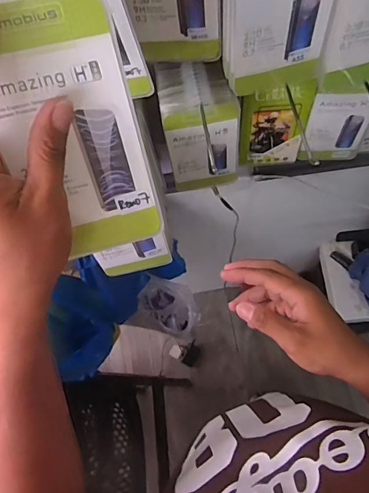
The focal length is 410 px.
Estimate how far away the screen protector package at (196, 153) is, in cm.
53.6
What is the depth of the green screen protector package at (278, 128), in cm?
55.8
